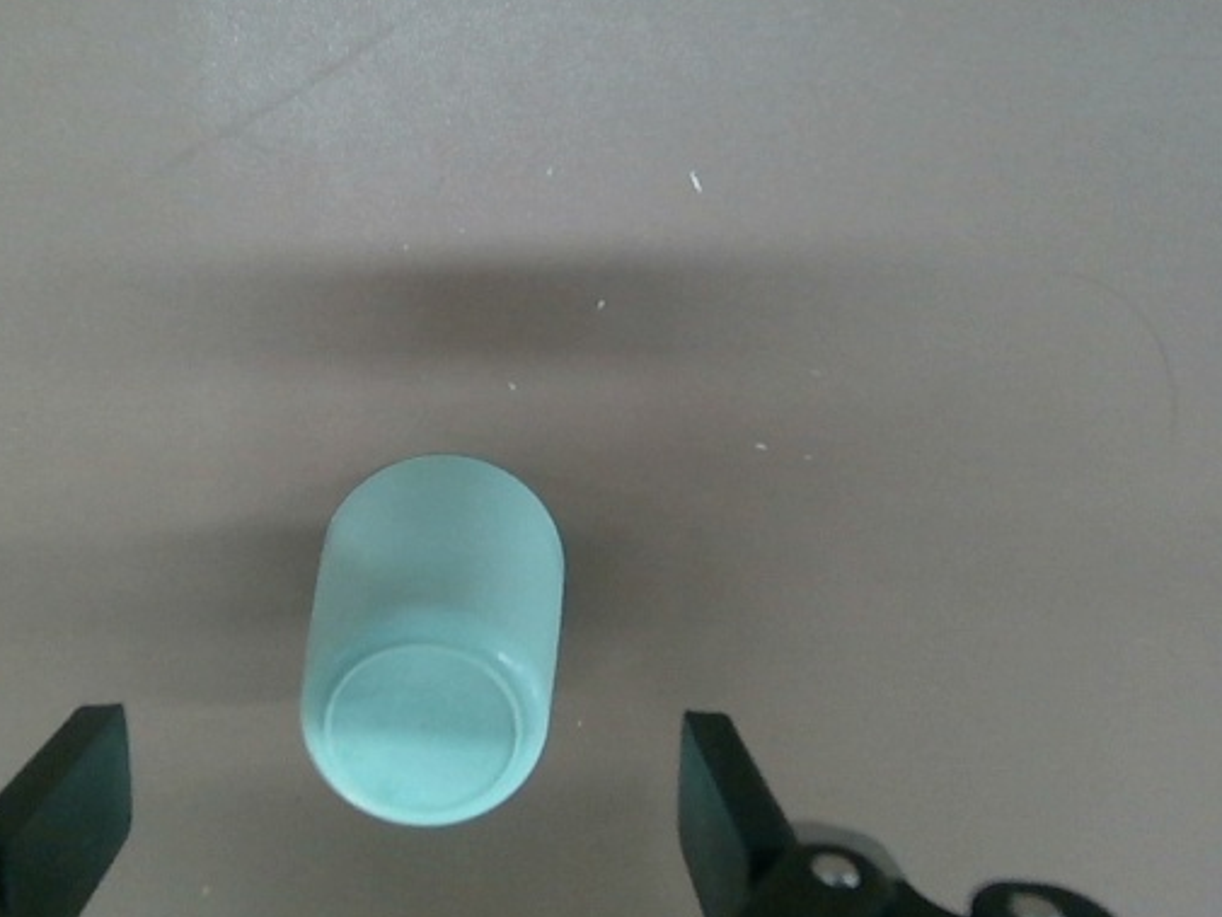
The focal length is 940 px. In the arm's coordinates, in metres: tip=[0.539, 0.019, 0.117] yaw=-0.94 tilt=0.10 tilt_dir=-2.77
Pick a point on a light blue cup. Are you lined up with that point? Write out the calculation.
Light blue cup: at (429, 678)
Spot straight below the gripper: (426, 643)
Gap right in the picture ≈ 0.000 m
Gap up in the picture ≈ -0.008 m
Picture right, in the arm's axes = (cos(yaw), sin(yaw)) = (cos(-0.94), sin(-0.94)) = (0.590, -0.808)
Picture up, in the arm's axes = (-sin(yaw), cos(yaw)) = (0.808, 0.590)
Move = gap right × picture right + gap up × picture up = 0.000 × (0.590, -0.808) + (-0.008) × (0.808, 0.590) = (-0.006, -0.005) m
Goal = tip + move = (0.539, 0.019) + (-0.006, -0.005) = (0.533, 0.014) m
Length of the move = √((-0.006)² + (-0.005)²) = 0.008 m
Lined up (within 0.02 m)? 0.008 < 0.02, so yes
